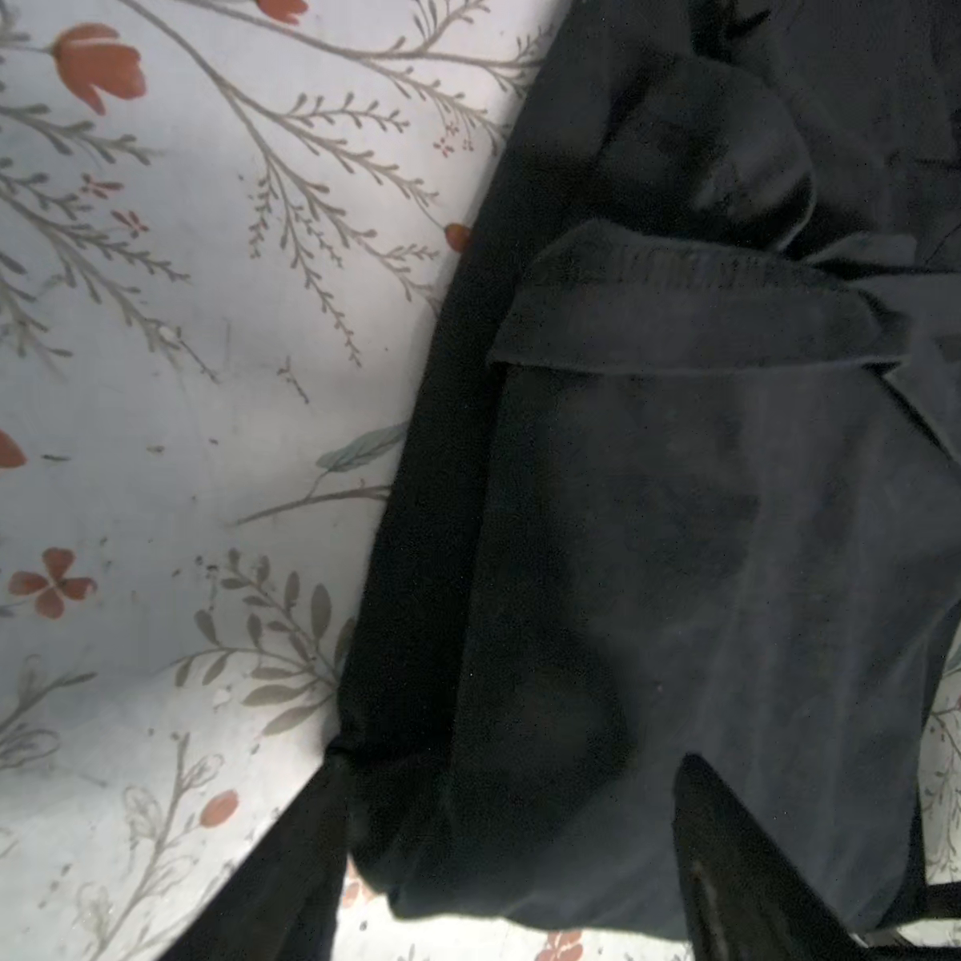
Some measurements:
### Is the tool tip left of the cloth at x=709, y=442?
Yes

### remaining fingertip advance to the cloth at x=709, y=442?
50 millimeters

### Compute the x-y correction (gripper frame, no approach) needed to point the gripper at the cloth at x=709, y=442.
Right: 46 millimeters, then up: 40 millimeters

